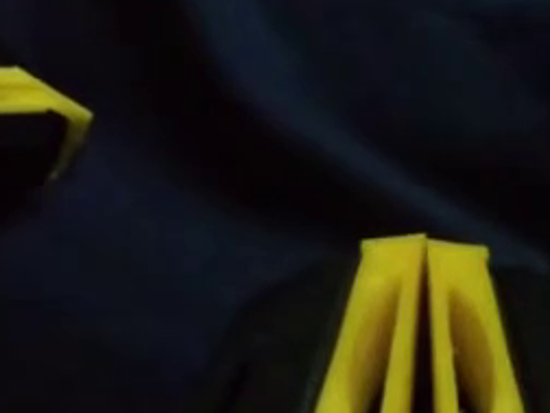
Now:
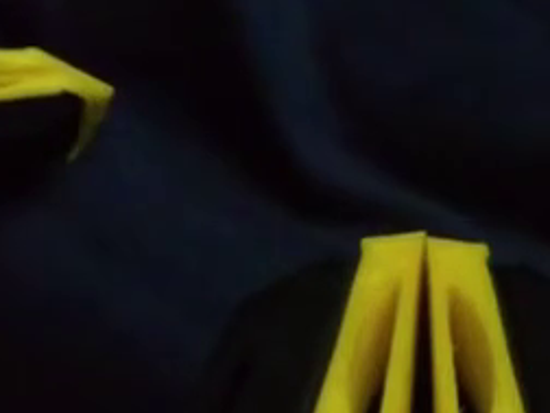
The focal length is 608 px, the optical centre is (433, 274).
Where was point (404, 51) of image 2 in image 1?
[347, 65]
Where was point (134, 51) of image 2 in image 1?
[96, 74]
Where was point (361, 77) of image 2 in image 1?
[306, 90]
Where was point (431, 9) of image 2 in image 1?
[371, 26]
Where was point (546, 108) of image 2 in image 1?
[484, 112]
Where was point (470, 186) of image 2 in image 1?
[424, 192]
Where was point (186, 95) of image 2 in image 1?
[137, 111]
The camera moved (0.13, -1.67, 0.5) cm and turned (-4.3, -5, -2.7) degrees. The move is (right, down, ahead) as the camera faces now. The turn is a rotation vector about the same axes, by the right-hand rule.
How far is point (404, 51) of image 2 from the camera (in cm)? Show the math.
Match in image 1: (347, 65)
Lens distortion: too large to triangulate
Depth ≈ 21.9 cm
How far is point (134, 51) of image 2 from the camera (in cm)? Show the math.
Match in image 1: (96, 74)
Lens distortion: too large to triangulate
Depth ≈ 22.0 cm
